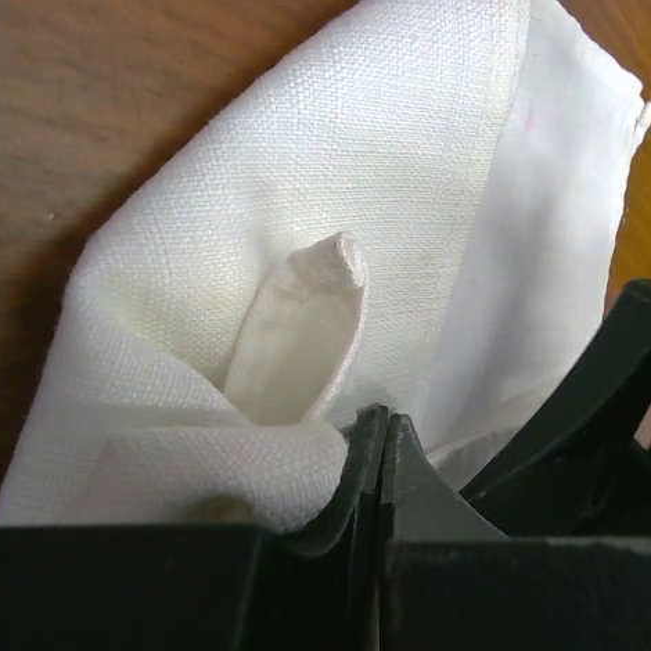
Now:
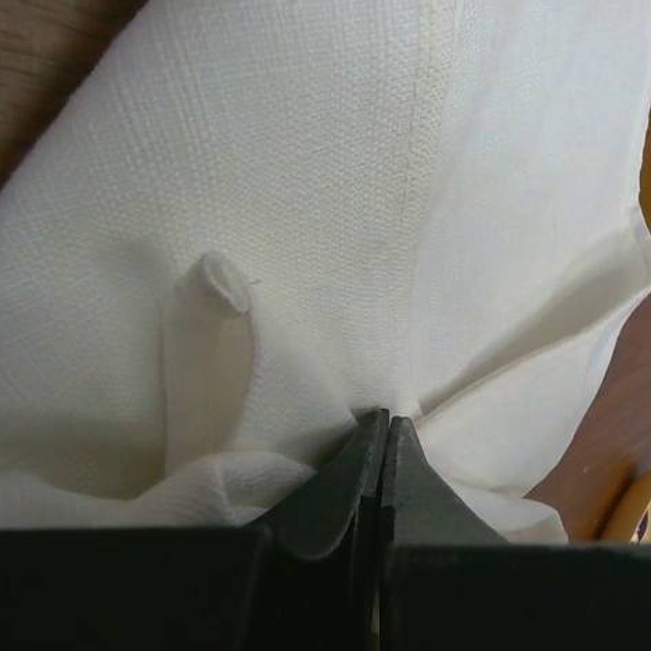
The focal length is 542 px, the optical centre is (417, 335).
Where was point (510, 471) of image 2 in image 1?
hidden
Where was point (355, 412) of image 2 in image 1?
moved
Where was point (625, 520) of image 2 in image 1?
hidden
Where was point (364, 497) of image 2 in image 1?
on the gripper
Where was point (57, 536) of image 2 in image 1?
on the gripper
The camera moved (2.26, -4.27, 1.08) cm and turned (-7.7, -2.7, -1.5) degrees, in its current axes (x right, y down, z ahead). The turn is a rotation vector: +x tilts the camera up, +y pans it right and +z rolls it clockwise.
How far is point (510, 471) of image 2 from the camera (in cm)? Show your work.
In image 1: hidden, so can't triangulate
Depth ≈ 21.0 cm
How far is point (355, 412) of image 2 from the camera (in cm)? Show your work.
In image 1: it moved, so can't triangulate
Depth ≈ 13.9 cm
